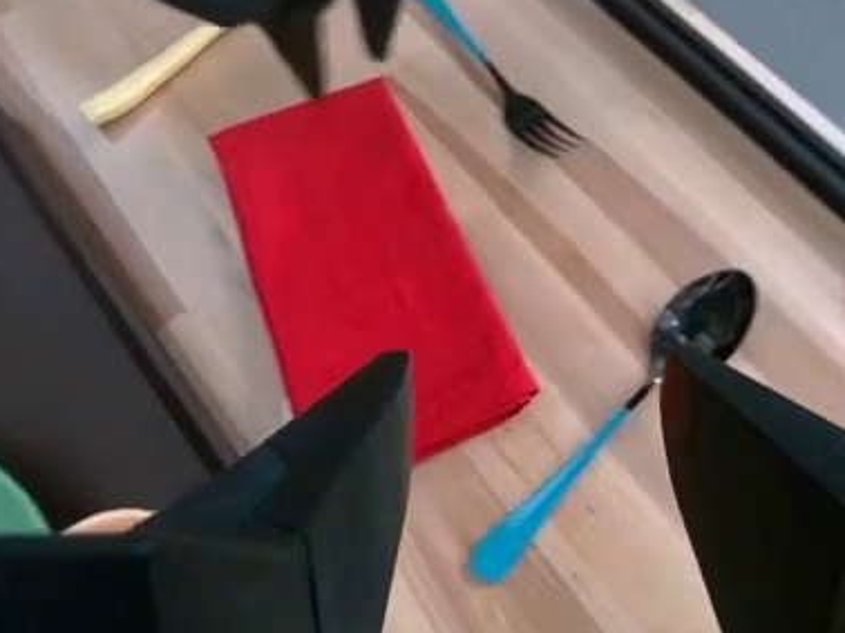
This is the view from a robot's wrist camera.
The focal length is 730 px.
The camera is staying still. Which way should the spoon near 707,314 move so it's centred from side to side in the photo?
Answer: left
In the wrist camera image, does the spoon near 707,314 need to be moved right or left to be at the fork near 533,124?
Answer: left
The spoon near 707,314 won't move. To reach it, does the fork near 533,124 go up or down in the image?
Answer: down
